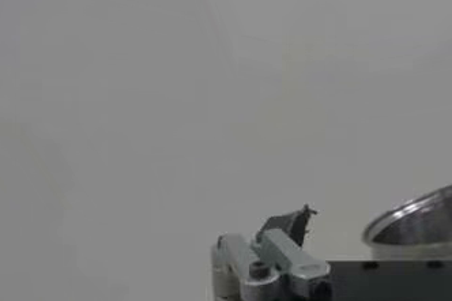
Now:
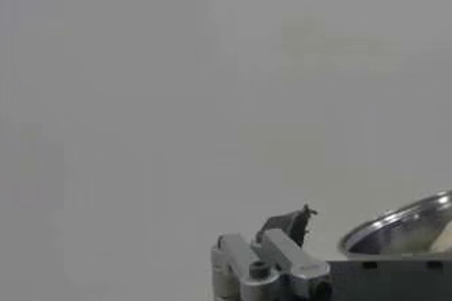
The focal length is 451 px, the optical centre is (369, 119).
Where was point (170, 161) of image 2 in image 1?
[181, 159]
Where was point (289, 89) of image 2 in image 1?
[298, 83]
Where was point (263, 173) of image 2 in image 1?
[274, 169]
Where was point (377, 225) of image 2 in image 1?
[398, 214]
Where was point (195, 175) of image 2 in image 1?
[206, 172]
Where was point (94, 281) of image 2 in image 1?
[110, 281]
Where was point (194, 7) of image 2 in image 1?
[199, 3]
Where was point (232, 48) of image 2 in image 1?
[239, 43]
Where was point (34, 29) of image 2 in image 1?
[40, 29]
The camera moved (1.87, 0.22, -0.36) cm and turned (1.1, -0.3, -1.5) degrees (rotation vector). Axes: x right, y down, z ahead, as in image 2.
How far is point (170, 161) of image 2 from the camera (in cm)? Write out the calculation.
Same point in image 1: (181, 159)
Lens distortion: small
Corrected for the turn = (181, 159) rotated by (-1.1, 0.3, 1.5) degrees = (182, 163)
Disparity in x = 182 - 170 = 12 px
Pixels from centre = 182 - 369 = -187 px
Depth = (focal length * move right - pixels from centre * move ahead) / disparity = (451 * 1.87 - (-187) * (-0.36)) / 12 = (843.37 - 67.32) / 12 = 776.05 / 12 = 64.7 cm
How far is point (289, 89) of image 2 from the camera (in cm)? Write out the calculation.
Same point in image 1: (298, 83)
Lens distortion: small
Corrected for the turn = (298, 83) rotated by (-1.1, 0.3, 1.5) degrees = (301, 90)
Disparity in x = 301 - 289 = 12 px
Pixels from centre = 301 - 369 = -68 px
Depth = (focal length * move right - pixels from centre * move ahead) / disparity = (451 * 1.87 - (-68) * (-0.36)) / 12 = (843.37 - 24.48) / 12 = 818.89 / 12 = 68.2 cm
